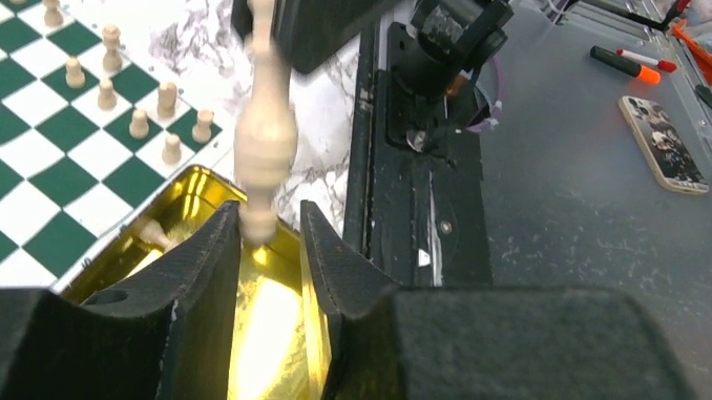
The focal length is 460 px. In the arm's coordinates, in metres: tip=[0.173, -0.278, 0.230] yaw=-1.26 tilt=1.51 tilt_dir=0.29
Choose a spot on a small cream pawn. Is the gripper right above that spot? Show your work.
Small cream pawn: pixel (141, 117)
Going straight down, the gripper lands at: (269, 210)
Error right in the picture ~ -0.073 m
Error up in the picture ~ 0.178 m
Picture right, in the arm's axes = (cos(yaw), sin(yaw)) = (cos(-1.26), sin(-1.26)) = (0.306, -0.952)
Picture up, in the arm's axes = (-sin(yaw), cos(yaw)) = (0.952, 0.306)
Move = error right * picture right + error up * picture up = -0.073 * (0.306, -0.952) + 0.178 * (0.952, 0.306) = (0.147, 0.124) m
Target = tip + move = (0.173, -0.278) + (0.147, 0.124) = (0.320, -0.154) m
Distance to move = sqrt(0.147**2 + 0.124**2) = 0.192 m
Lined up (within 0.02 m)? 0.192 >= 0.02, so no
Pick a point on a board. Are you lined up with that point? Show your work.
Board: pixel (1, 174)
Going straight down, the gripper lands at: (269, 210)
Error right in the picture ~ -0.165 m
Error up in the picture ~ 0.119 m
Picture right, in the arm's axes = (cos(yaw), sin(yaw)) = (cos(-1.26), sin(-1.26)) = (0.306, -0.952)
Picture up, in the arm's axes = (-sin(yaw), cos(yaw)) = (0.952, 0.306)
Move = error right * picture right + error up * picture up = -0.165 * (0.306, -0.952) + 0.119 * (0.952, 0.306) = (0.063, 0.193) m
Target = tip + move = (0.173, -0.278) + (0.063, 0.193) = (0.236, -0.085) m
Distance to move = sqrt(0.063**2 + 0.193**2) = 0.203 m
Lined up (within 0.02 m)? 0.203 >= 0.02, so no
